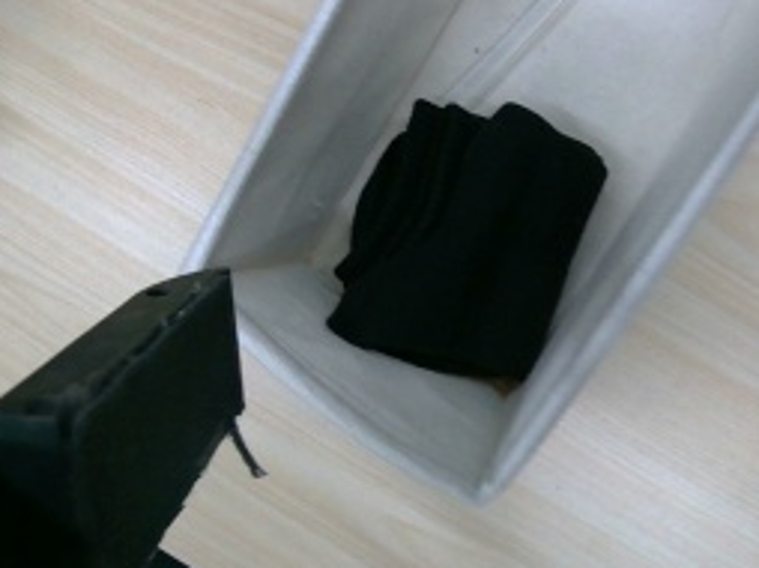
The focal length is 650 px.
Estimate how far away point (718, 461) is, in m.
0.258
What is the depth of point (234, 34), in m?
0.266
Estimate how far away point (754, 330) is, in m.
0.253
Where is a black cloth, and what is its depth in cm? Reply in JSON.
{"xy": [482, 186], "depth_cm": 24.0}
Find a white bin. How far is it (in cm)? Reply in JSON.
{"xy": [623, 10], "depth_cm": 24.2}
